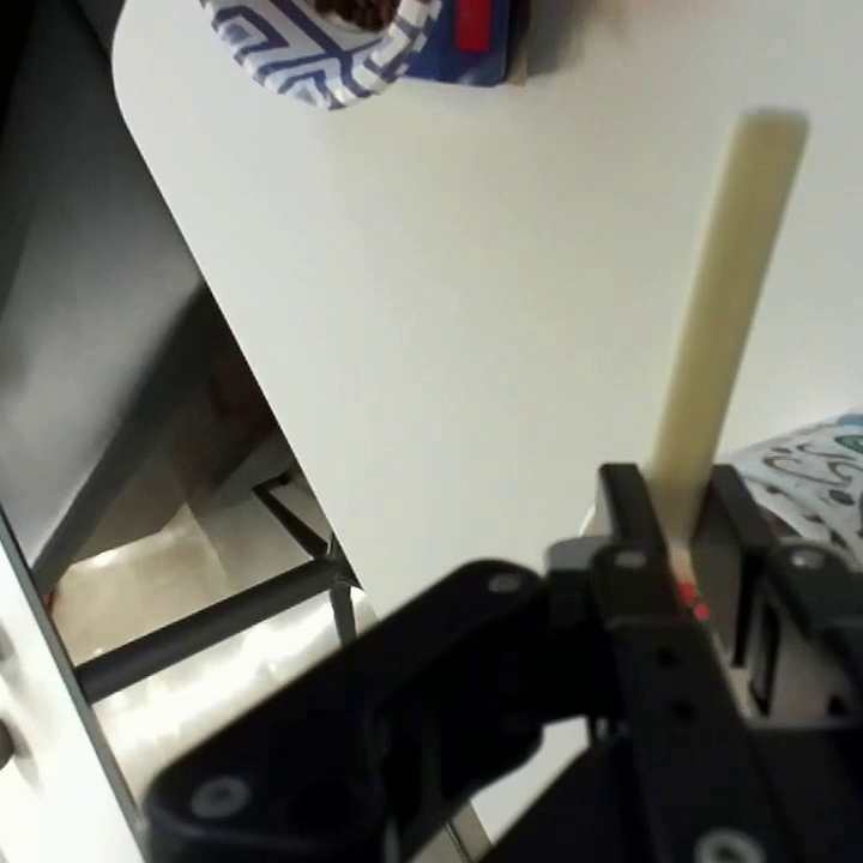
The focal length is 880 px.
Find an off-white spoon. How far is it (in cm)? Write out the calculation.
Pixel: (725, 301)
Endpoints: (679, 330), (744, 348)
Apparent size = √((744 - 679)² + (348 - 330)²) = 67 px
Real size ≈ 1.1 cm
Depth = focal length × real size / apparent size = 880 × 1.1 / 67 = 14.4 cm
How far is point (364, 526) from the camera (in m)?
0.538
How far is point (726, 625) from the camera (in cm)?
14.3
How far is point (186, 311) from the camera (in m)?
1.113
